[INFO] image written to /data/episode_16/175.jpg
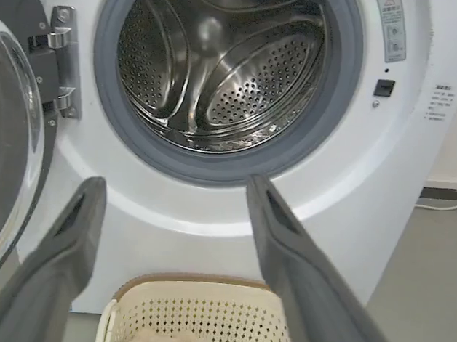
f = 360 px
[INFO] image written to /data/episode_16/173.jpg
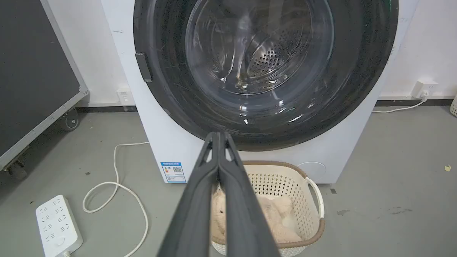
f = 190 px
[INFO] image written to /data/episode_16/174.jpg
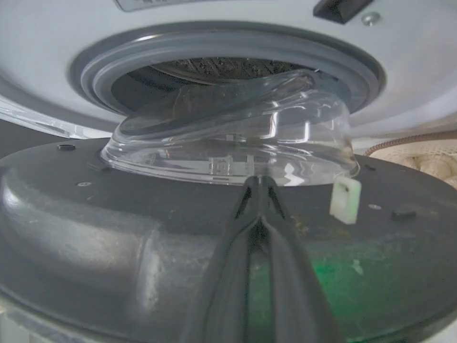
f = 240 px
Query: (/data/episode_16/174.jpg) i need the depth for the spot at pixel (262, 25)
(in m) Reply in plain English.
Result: From where the picture was taken, the spot at pixel (262, 25) is about 0.131 meters away.
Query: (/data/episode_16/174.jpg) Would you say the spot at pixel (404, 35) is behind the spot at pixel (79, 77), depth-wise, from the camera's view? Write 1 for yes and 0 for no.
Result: 0
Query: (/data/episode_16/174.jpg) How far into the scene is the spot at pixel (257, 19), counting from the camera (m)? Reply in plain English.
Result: Looking through the camera, the spot at pixel (257, 19) is about 0.126 meters away.
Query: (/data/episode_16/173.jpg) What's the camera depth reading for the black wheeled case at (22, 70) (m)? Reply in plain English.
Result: Seen from the camera, the black wheeled case at (22, 70) lies at a depth of 0.709 meters.
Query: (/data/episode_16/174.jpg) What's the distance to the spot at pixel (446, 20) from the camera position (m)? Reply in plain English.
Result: The depth of the spot at pixel (446, 20) is 0.107 meters.
